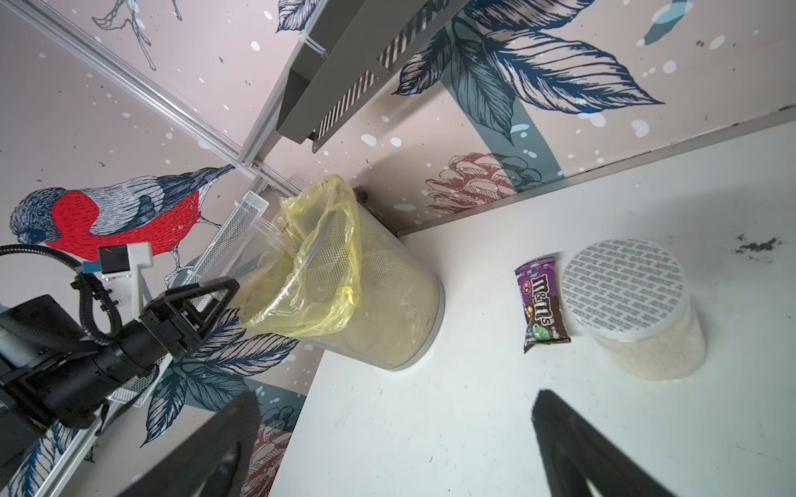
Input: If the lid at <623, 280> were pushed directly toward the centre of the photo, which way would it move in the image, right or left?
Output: left
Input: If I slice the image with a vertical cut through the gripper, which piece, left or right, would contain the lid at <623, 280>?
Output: right
